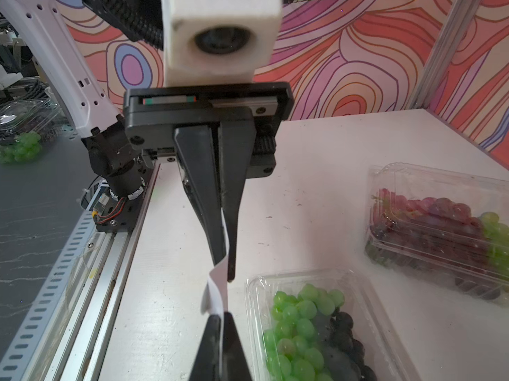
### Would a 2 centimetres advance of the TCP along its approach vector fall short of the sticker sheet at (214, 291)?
no

